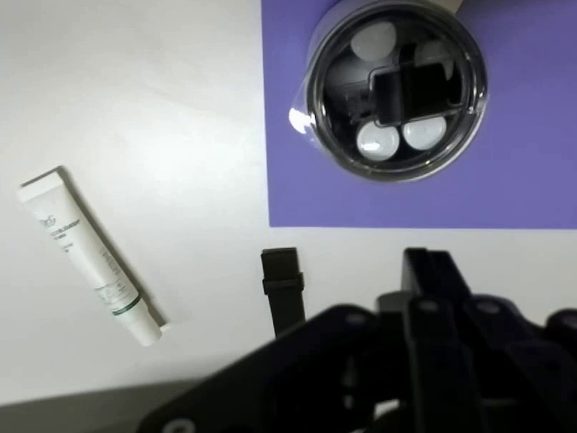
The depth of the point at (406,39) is 9.3 inches.
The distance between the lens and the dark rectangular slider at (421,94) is 9.6 inches.
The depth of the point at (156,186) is 14.7 inches.
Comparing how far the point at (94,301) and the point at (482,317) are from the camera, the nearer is the point at (482,317).
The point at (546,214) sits 14.6 inches from the camera.
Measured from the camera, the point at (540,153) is 13.8 inches away.
